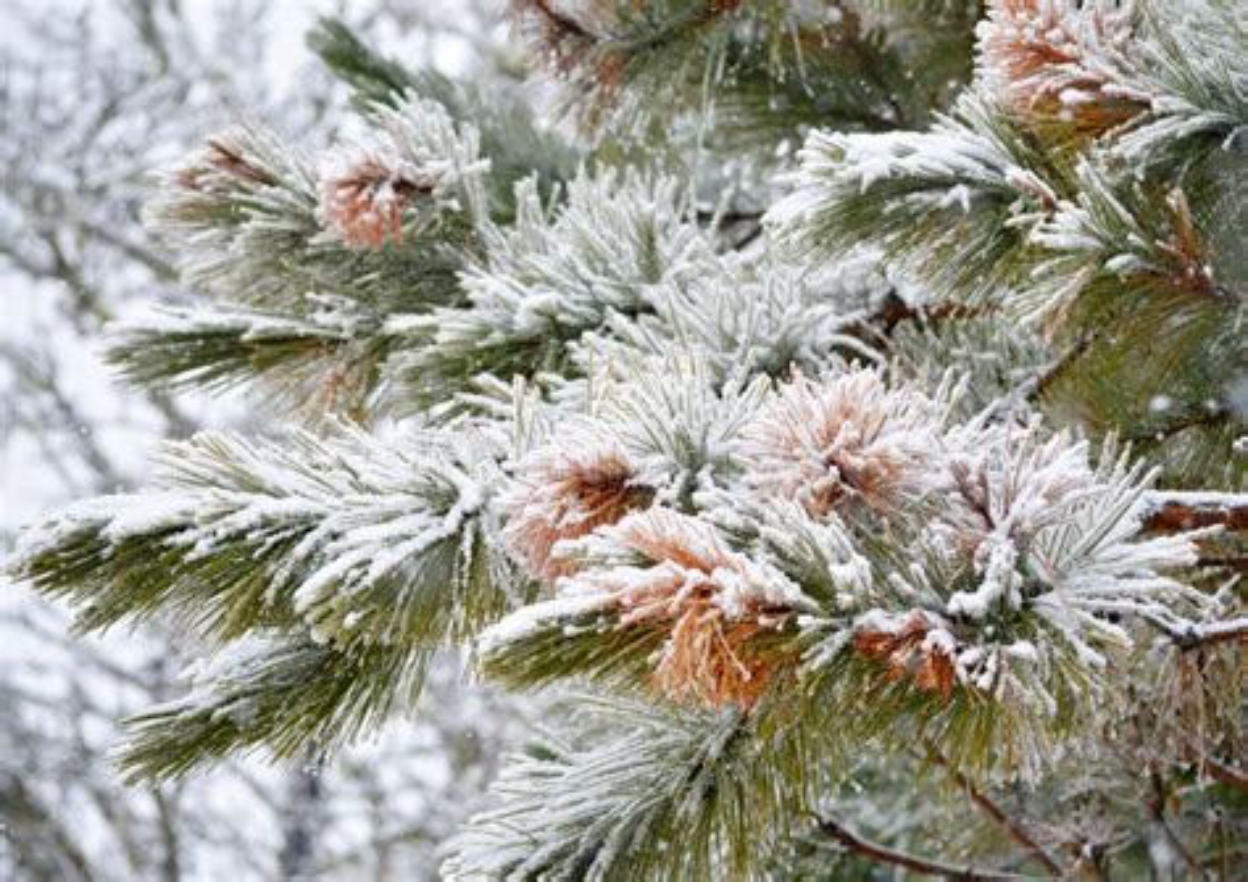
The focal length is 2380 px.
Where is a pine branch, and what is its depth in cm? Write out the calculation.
Location: (288, 543)
Edge pixels: (19, 548), (488, 538)
Apparent size = sqrt((488 - 19)^2 + (548 - 538)^2) = 469 px
Actual size ≈ 28.0 cm
Depth = focal length * actual size / apparent size = 2380 * 28.0 / 469 = 142.1 cm
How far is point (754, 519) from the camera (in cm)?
129.2
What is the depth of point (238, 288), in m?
2.126
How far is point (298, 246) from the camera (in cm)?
206.6
